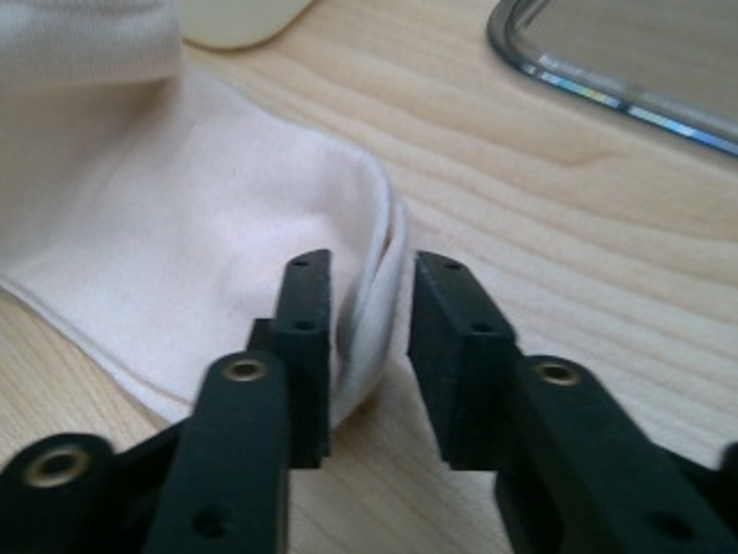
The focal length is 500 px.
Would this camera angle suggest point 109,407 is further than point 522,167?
No

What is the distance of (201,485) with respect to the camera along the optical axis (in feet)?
0.160

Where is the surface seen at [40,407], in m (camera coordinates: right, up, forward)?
(-0.081, -0.032, 0.118)

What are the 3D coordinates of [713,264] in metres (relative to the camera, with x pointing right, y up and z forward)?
(0.089, 0.003, 0.136)

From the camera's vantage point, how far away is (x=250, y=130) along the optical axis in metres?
0.150

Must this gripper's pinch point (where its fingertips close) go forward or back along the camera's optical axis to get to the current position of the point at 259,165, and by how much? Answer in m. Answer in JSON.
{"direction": "forward", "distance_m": 0.028}

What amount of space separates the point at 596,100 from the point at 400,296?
102 millimetres

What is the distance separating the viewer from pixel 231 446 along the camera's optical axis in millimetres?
54

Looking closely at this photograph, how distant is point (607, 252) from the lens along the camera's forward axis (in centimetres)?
13.8

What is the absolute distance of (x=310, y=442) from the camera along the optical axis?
0.246 ft

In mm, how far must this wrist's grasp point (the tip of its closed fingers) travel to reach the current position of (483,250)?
43

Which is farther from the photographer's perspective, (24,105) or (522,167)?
(522,167)

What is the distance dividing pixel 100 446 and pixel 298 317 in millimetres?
31

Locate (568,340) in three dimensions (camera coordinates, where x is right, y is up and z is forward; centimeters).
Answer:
(4.8, -1.5, 12.5)

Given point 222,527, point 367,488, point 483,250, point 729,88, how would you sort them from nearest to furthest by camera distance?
point 222,527 → point 367,488 → point 483,250 → point 729,88

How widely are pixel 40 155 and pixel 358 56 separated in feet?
0.368

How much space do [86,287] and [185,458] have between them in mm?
92

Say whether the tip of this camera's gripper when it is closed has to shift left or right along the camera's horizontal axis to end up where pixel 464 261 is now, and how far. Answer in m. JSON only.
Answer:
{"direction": "right", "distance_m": 0.025}

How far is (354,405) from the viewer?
108mm

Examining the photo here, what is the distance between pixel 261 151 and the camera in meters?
0.144

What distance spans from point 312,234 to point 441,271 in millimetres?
47

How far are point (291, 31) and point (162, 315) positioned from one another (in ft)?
0.427

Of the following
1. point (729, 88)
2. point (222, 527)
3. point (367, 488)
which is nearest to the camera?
point (222, 527)

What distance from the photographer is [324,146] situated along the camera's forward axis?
5.40 inches

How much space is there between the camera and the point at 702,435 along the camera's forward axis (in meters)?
0.114

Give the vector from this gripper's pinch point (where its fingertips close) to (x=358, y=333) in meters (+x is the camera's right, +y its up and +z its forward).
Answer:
(-0.002, -0.005, -0.014)

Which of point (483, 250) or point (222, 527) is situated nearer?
point (222, 527)
